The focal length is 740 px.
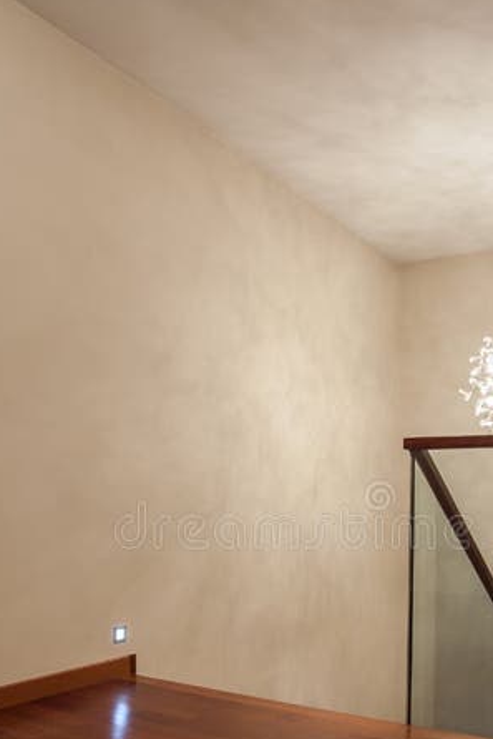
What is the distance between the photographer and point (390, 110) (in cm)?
343

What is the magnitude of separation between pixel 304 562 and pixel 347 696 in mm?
985

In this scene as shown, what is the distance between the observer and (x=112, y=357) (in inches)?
117

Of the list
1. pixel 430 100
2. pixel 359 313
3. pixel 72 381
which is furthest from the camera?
pixel 359 313

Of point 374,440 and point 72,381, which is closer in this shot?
point 72,381

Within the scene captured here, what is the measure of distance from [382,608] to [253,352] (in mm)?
2082

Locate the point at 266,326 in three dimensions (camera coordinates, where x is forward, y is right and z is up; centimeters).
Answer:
(393, 11, 20)

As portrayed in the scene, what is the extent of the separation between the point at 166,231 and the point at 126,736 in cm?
206

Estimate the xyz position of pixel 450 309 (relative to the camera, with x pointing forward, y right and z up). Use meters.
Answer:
(5.31, 1.44, 0.40)

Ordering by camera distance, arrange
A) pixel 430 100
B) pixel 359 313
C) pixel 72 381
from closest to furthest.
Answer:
pixel 72 381, pixel 430 100, pixel 359 313

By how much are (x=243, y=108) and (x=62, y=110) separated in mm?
866

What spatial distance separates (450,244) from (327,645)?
9.04 ft

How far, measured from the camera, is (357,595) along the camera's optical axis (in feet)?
14.6

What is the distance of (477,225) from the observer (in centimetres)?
475

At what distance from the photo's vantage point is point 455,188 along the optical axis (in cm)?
422

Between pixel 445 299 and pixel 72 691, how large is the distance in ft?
12.5

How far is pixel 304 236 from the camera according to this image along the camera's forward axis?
438 cm

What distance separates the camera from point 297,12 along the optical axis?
9.33ft

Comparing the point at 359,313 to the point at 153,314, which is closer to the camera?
the point at 153,314

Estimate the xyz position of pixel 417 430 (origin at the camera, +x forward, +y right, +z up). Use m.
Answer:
(5.30, 1.24, -0.45)

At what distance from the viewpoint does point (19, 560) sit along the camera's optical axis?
2.52 m

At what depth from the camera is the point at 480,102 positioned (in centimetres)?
333

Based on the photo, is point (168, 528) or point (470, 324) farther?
point (470, 324)
